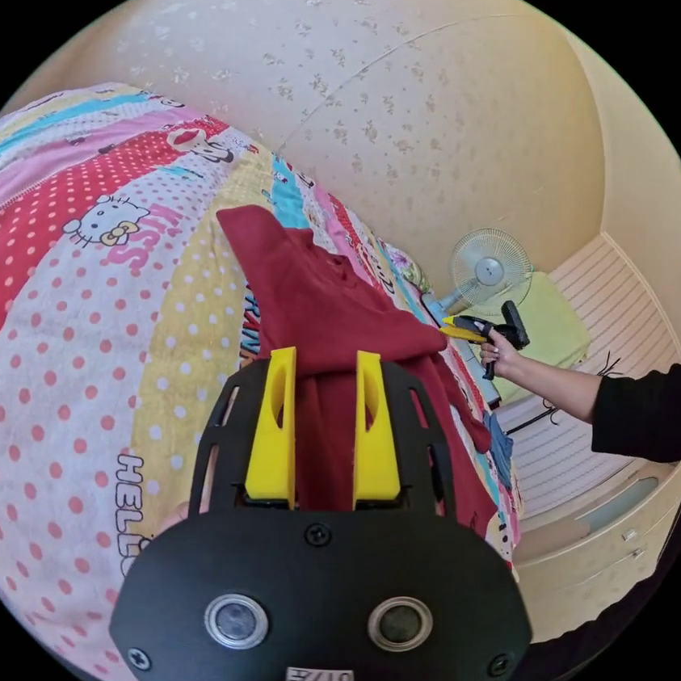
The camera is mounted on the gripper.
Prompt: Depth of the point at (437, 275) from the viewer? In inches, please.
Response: Maybe 78.3 inches.

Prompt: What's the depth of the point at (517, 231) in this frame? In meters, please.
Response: 1.673 meters or so.

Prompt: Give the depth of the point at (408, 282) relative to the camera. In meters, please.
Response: I'd say 1.440 meters.

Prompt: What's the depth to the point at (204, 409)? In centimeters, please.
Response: Close to 15.9 centimeters.

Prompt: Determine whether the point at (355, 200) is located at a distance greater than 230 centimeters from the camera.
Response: no

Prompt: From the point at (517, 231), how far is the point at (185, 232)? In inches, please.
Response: That's roughly 100.4 inches.

